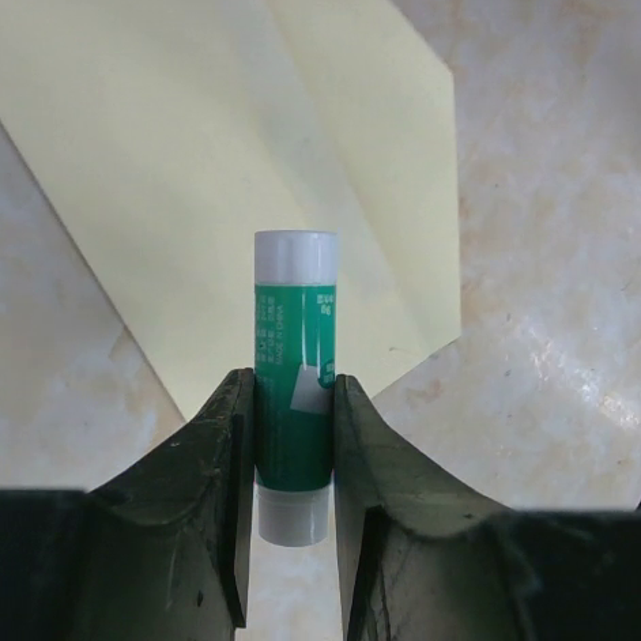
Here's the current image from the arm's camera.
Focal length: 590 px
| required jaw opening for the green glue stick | 1.8 cm. |
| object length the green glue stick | 7.2 cm. |
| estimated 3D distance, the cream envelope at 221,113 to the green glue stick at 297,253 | 12.2 cm. |
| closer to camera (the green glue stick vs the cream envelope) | The green glue stick. |
